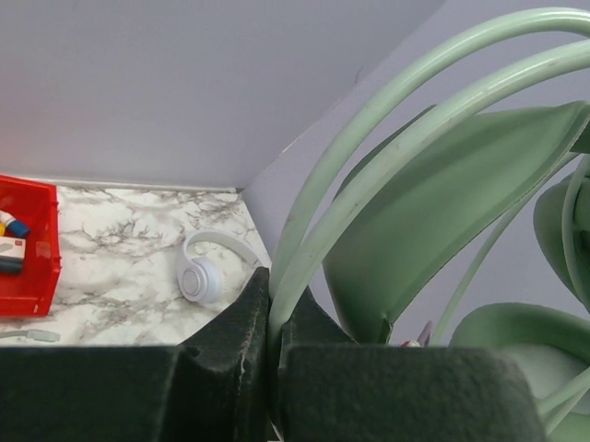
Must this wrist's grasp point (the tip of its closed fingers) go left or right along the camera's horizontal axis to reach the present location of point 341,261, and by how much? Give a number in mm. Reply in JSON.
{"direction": "right", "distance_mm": 19}

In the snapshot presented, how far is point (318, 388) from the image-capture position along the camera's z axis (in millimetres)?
32

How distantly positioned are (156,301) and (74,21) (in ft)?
1.400

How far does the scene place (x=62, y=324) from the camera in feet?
1.823

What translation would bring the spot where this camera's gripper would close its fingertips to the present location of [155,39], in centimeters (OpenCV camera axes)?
(-17.7, -25.8, 37.4)

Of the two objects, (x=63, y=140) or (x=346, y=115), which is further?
(x=346, y=115)

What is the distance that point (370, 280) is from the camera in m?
0.107

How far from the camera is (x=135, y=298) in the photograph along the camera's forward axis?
2.150 feet

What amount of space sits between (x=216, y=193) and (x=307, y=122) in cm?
26.9

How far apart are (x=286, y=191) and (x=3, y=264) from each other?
0.581 m

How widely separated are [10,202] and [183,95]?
0.293 metres

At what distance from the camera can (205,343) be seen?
7.7cm

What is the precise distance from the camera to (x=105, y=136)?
644 millimetres

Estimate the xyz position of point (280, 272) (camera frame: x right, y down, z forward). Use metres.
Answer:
(-0.004, 0.014, 0.107)

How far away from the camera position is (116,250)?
0.679 metres

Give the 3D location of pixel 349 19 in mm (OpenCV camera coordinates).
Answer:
(89, -325, 644)

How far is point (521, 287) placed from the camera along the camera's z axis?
0.654 m

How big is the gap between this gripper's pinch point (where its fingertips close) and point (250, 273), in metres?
0.738

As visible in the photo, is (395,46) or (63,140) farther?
(395,46)

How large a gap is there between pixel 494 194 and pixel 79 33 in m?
0.529

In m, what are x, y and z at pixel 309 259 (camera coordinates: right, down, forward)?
(0.004, 0.009, 0.098)

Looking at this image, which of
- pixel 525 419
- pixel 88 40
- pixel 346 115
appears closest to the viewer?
pixel 525 419

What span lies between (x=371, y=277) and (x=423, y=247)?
0.016 metres

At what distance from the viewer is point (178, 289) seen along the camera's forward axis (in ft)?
2.373

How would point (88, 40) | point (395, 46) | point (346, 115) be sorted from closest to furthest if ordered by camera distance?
1. point (88, 40)
2. point (395, 46)
3. point (346, 115)

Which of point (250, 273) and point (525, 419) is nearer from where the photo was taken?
point (525, 419)

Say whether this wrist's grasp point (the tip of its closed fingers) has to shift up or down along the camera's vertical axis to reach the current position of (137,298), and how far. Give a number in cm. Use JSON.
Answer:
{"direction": "down", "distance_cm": 10.8}
